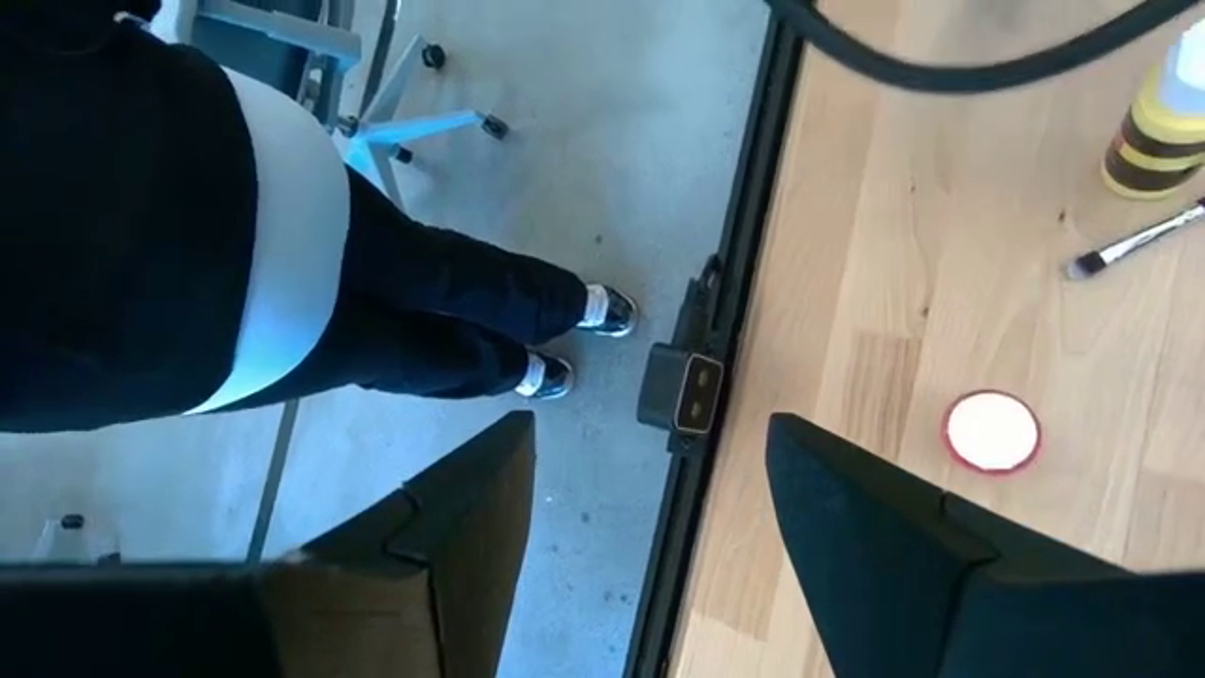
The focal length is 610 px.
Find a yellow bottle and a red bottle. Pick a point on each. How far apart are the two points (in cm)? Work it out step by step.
Yellow bottle: at (1153, 136), depth ≈ 23.6 cm
Red bottle: at (993, 432), depth ≈ 21.6 cm
Difference across the image ≈ 13.5 cm
Depth difference = 23.6 - 21.6 = 2.0 cm
Straight-line distance = √(difference across the image² + depth difference²) = √(13.5² + 2.0²) = 13.6 cm
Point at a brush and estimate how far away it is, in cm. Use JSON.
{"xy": [1134, 242], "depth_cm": 27.8}
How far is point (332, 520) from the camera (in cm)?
175.5
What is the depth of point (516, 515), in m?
0.090
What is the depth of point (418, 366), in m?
0.966
